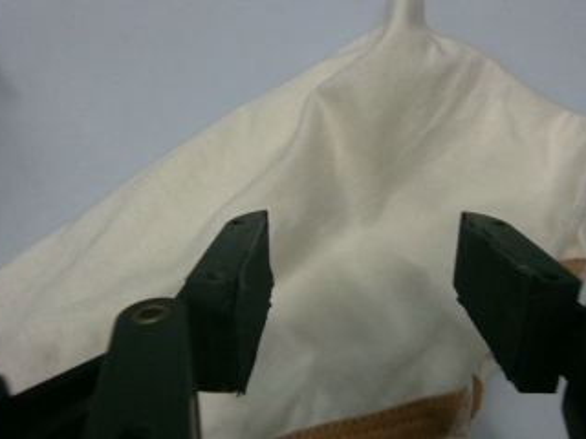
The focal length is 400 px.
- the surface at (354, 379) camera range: 12.7 cm
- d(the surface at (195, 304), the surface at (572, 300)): 6.5 cm
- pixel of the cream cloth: (381, 202)
